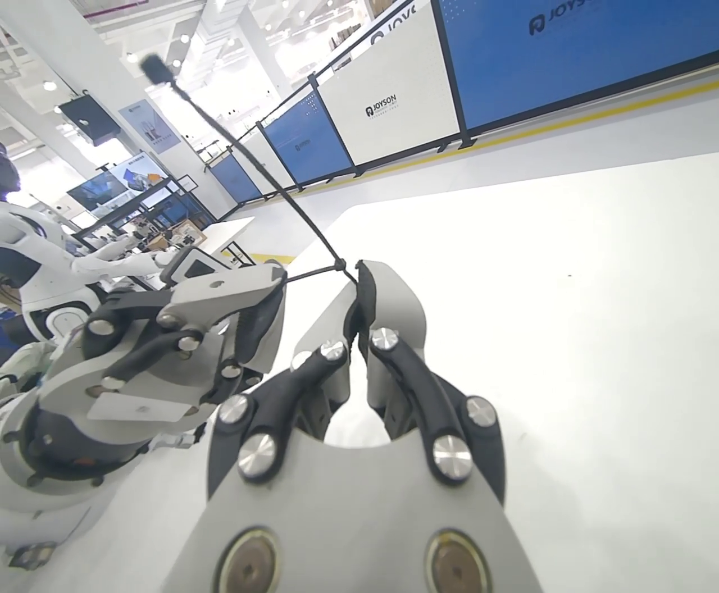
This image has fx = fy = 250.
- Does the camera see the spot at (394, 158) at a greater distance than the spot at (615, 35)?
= yes
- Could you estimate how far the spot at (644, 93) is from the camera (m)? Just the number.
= 1.57
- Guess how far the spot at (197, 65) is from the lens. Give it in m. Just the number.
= 3.91
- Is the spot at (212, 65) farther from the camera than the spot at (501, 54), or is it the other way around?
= spot at (212, 65)
